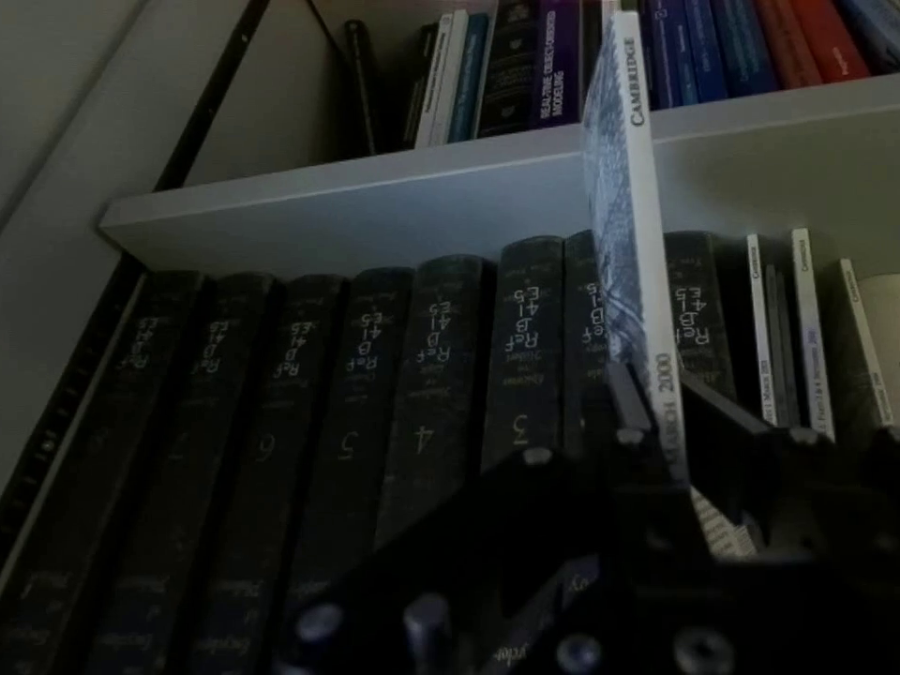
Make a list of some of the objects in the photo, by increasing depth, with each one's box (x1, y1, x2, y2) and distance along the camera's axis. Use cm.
black hardcover book: [172, 275, 344, 673]; 33.3 cm
black hardcover book: [83, 274, 278, 675]; 34.0 cm
white book: [791, 228, 834, 440]; 34.2 cm
black hardcover book: [482, 236, 563, 471]; 34.6 cm
black hardcover book: [286, 268, 413, 610]; 35.0 cm
black hardcover book: [664, 232, 738, 401]; 35.8 cm
black hardcover book: [375, 255, 488, 548]; 36.7 cm
purple book: [530, 0, 580, 128]; 53.6 cm
red book: [790, 0, 870, 82]; 53.8 cm
blue book: [685, 0, 728, 102]; 54.0 cm
blue book: [712, 0, 780, 97]; 54.3 cm
red book: [755, 0, 823, 89]; 54.5 cm
black hardcover book: [476, 0, 539, 138]; 58.5 cm
blue book: [448, 13, 489, 142]; 65.0 cm
white book: [430, 9, 469, 145]; 65.0 cm
white book: [414, 14, 454, 149]; 68.0 cm

